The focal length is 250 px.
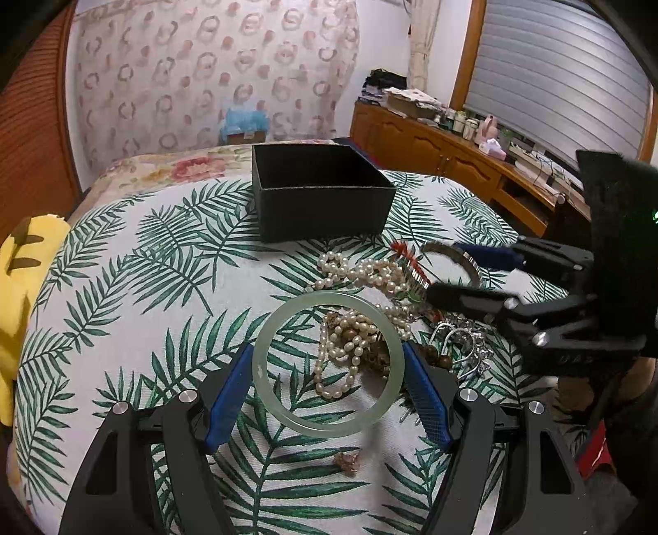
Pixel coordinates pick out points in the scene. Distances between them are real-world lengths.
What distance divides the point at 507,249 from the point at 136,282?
1.003ft

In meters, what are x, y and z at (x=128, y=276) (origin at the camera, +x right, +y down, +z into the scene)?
(-0.184, -0.003, 0.179)

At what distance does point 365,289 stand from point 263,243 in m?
0.103

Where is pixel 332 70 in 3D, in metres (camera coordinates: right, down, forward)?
(0.030, -1.754, 1.577)

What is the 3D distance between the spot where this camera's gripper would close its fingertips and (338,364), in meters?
0.037

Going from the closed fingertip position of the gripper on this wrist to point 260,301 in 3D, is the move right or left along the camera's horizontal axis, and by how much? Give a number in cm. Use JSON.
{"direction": "left", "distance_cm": 5.1}

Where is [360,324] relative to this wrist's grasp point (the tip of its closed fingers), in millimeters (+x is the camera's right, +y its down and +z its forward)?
(20, -6, 30)

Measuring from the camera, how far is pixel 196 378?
0.136 meters

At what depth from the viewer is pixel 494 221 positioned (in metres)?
0.361

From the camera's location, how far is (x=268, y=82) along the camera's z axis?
152.0 cm

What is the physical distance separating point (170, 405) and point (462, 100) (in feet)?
7.470

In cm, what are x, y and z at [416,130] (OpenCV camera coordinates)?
(60.2, -102.7, 144.8)

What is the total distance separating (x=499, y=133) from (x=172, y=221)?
1.838m

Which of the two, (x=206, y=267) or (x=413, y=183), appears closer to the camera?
(x=206, y=267)

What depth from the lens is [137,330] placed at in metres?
0.148

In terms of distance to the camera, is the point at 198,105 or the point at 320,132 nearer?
the point at 198,105

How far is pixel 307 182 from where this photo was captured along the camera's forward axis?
317 millimetres

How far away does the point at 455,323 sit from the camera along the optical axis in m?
0.183

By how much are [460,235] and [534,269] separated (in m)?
0.166

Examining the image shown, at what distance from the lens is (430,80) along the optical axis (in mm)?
1533

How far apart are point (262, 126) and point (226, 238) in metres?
1.933

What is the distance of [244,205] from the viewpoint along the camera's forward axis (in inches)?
10.70

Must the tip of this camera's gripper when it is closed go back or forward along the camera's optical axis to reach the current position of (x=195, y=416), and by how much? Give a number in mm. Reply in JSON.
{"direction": "back", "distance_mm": 65}

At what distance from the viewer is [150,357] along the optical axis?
0.137 metres

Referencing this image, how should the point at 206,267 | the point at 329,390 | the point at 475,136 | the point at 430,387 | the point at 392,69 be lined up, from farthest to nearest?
the point at 392,69 > the point at 475,136 > the point at 206,267 > the point at 329,390 > the point at 430,387

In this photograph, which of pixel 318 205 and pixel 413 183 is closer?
pixel 318 205

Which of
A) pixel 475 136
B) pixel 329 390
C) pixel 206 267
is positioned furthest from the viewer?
pixel 475 136
